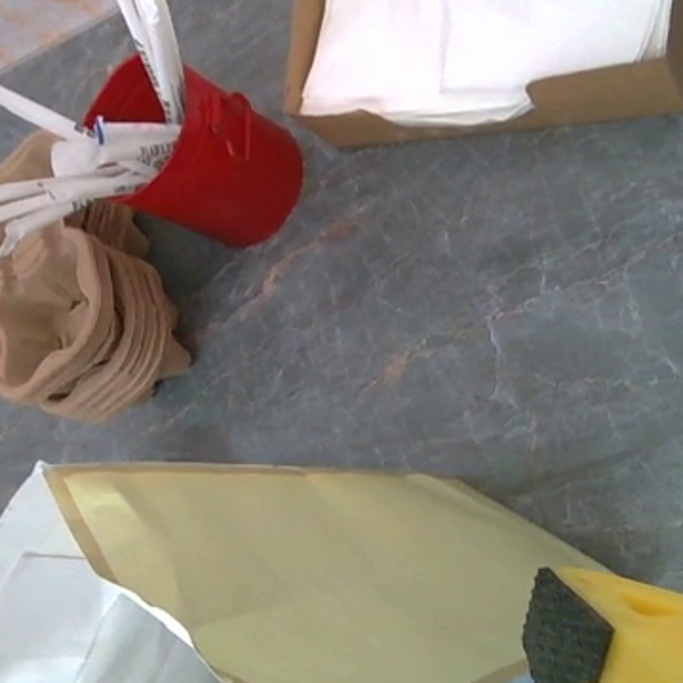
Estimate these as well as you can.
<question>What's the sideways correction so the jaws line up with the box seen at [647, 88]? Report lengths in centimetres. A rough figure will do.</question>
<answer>My estimate is 19 centimetres to the right.</answer>
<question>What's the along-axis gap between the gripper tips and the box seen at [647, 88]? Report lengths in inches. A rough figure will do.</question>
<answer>Looks like 11 inches.</answer>
